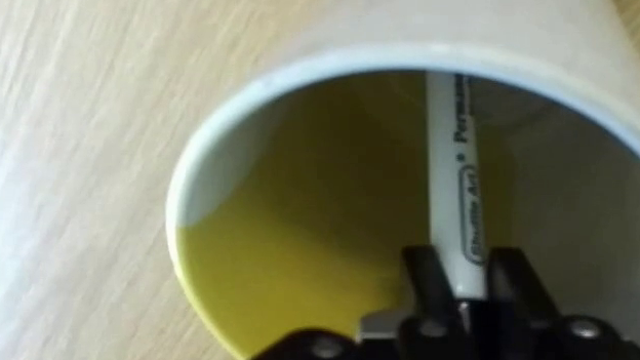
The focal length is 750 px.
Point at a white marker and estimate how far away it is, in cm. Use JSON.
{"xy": [453, 161], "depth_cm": 17.0}
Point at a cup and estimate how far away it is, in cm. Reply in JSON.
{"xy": [477, 0], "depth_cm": 12.7}
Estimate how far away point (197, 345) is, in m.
0.337
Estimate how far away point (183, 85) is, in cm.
24.5
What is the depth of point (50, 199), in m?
0.296
